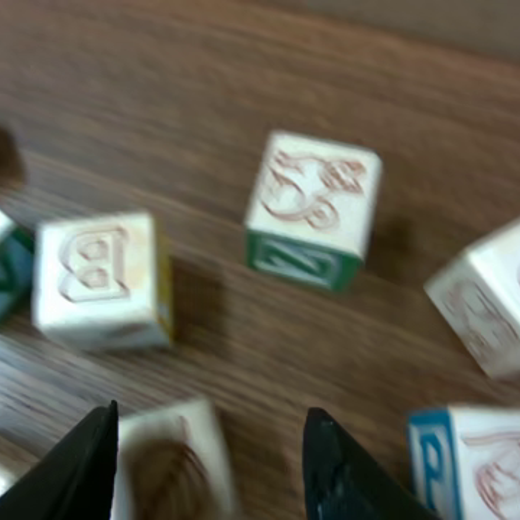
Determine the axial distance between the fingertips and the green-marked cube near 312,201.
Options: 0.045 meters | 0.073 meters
0.045 meters
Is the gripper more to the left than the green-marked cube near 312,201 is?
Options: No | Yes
Yes
